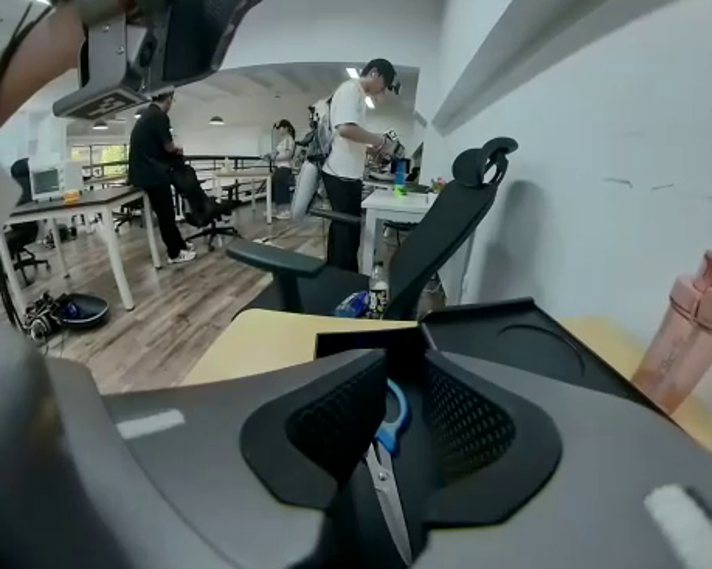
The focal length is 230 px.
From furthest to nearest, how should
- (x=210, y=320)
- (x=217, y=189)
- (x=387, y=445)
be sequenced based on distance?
(x=217, y=189)
(x=210, y=320)
(x=387, y=445)

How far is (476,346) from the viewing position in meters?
0.180

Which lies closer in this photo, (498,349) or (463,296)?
(498,349)

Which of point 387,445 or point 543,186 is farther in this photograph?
point 543,186

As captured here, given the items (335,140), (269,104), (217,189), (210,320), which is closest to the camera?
(335,140)

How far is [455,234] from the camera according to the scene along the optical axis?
509mm

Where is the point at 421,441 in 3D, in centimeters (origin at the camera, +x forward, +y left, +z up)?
(17.4, -4.6, -12.9)

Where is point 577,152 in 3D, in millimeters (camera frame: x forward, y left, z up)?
(319, -488, 281)

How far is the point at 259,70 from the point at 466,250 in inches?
131.41

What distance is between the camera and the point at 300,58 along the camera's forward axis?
74.71 inches

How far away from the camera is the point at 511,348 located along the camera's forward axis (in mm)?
172

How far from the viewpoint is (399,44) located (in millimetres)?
1622

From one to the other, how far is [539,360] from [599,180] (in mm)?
436

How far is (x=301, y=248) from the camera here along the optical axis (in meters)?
2.613

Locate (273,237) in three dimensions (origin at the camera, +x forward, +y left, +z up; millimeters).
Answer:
(2855, 1021, 544)

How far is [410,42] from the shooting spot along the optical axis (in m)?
1.587

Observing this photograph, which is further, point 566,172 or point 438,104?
point 438,104

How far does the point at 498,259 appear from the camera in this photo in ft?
2.580

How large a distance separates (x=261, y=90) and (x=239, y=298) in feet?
15.183

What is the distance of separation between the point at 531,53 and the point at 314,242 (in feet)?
8.635

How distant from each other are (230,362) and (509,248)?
82.8 cm

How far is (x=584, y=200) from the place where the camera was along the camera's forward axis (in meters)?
0.328

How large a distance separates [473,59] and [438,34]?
1.870 metres
